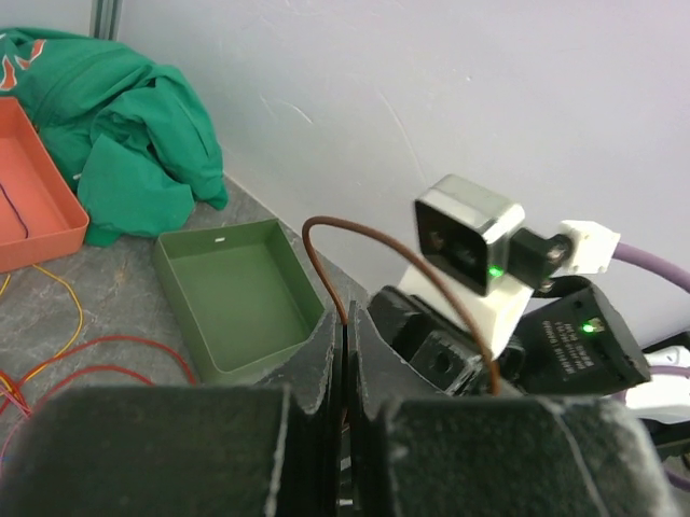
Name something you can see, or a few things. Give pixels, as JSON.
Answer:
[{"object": "lone strand", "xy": [372, 231]}]

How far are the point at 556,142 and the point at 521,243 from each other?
0.450 metres

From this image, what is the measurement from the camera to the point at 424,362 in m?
0.177

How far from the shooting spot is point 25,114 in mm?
520

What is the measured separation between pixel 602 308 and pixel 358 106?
19.36 inches

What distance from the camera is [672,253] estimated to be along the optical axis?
0.562m

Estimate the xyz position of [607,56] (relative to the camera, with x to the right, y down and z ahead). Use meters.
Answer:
(0.290, -0.231, 0.472)

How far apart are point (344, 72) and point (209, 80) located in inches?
9.67

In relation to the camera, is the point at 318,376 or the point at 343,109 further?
the point at 343,109

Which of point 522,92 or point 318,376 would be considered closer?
point 318,376

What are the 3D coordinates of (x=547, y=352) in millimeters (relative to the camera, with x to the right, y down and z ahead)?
(105, 50, 225)

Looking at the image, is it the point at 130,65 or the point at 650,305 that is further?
the point at 650,305

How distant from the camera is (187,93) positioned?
0.572 m

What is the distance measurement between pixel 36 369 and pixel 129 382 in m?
0.091

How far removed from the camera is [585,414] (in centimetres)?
3.2

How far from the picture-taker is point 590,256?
176 millimetres

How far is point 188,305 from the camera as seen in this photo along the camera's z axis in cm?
50.4

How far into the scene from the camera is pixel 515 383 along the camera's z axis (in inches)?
9.17
